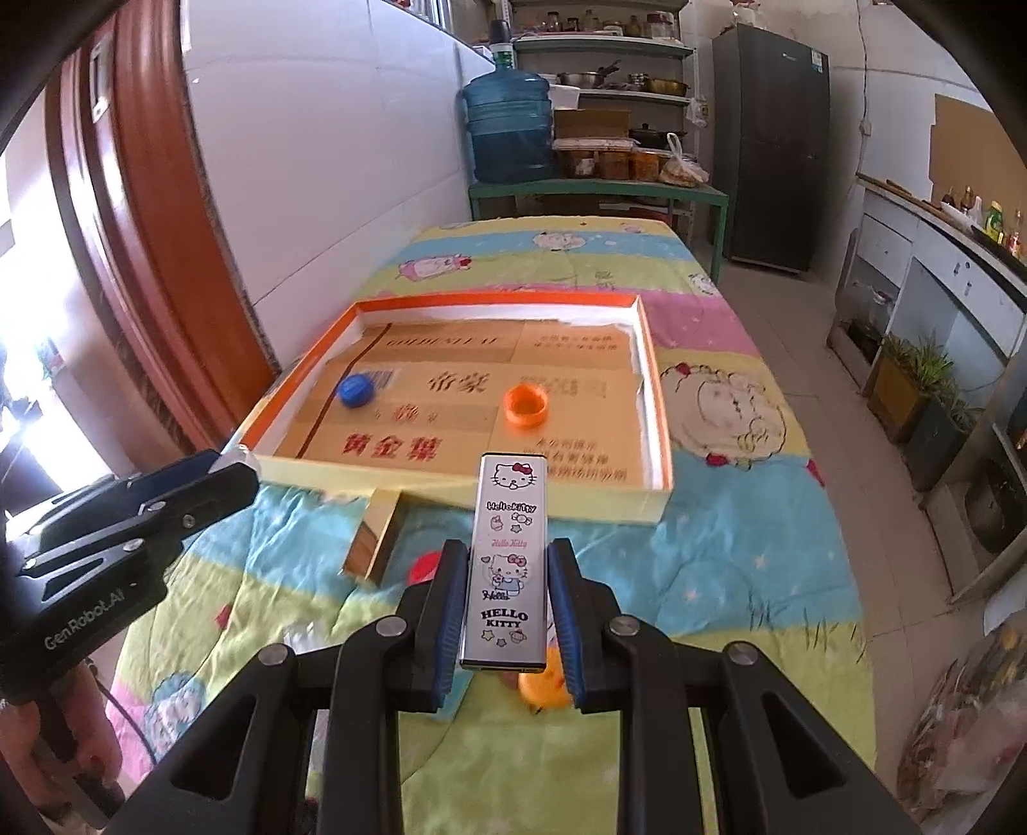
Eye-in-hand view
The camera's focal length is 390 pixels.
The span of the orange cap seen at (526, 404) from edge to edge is 31 mm.
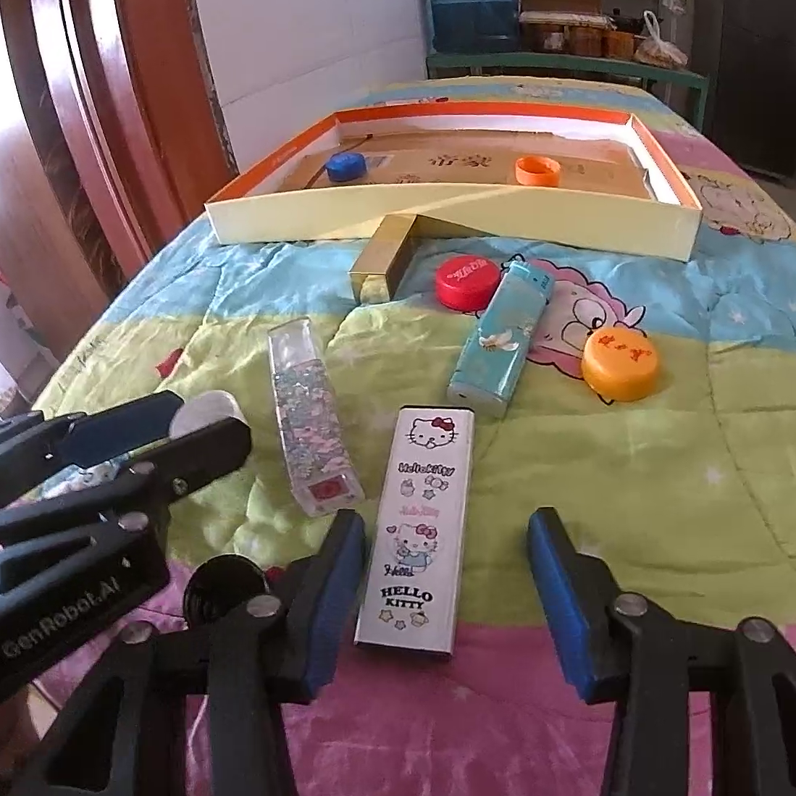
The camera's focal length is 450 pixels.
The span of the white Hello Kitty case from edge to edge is 24 mm.
